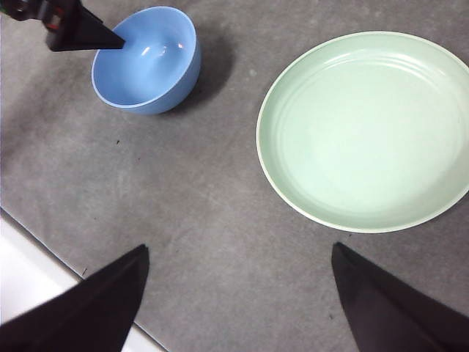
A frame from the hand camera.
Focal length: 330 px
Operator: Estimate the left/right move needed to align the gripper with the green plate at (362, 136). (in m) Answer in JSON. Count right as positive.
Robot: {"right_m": 0.118}
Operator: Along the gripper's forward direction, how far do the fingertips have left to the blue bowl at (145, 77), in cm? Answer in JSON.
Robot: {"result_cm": 34.4}
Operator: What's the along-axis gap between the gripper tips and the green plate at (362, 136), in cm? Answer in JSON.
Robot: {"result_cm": 20.8}
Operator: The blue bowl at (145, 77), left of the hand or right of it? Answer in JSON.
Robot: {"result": "left"}
